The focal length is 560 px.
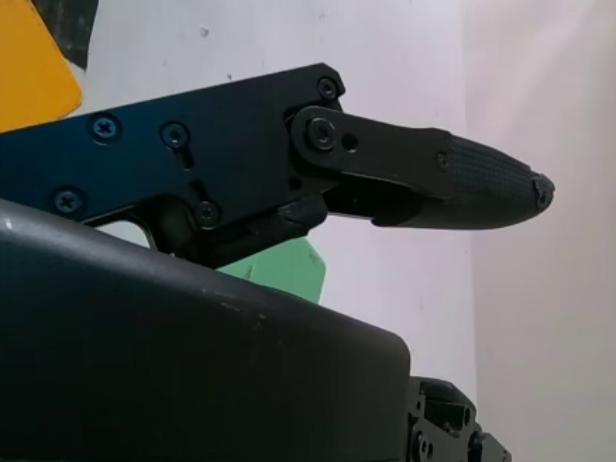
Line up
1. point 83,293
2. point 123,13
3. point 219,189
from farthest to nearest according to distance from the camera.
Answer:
point 123,13, point 219,189, point 83,293

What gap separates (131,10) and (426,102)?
15.82 inches

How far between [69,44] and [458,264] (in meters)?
0.50

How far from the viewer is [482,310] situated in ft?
2.15

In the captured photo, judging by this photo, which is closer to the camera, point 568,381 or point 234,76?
point 234,76

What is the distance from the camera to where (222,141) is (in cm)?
8.5

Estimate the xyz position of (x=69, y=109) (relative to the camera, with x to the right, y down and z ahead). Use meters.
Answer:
(-0.059, -0.031, 0.143)

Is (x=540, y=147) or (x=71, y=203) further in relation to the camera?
(x=540, y=147)

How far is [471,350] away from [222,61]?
1.543 ft

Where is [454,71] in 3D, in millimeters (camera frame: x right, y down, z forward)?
(191, -209, 700)

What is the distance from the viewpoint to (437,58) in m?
0.64

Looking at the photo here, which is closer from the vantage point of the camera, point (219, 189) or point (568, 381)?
point (219, 189)

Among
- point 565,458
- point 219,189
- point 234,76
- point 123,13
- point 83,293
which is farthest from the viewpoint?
point 565,458

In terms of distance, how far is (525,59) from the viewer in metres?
0.72

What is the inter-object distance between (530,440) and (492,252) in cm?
21.7

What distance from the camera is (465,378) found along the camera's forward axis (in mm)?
600

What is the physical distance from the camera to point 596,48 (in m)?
0.69

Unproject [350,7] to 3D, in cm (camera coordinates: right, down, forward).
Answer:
(3.4, -17.8, 43.2)

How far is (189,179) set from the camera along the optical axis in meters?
0.08

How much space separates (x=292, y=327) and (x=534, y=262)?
2.091 feet

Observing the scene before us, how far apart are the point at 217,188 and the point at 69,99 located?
7.9 centimetres

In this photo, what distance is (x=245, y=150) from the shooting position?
8.7 centimetres

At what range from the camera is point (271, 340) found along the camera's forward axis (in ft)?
0.23
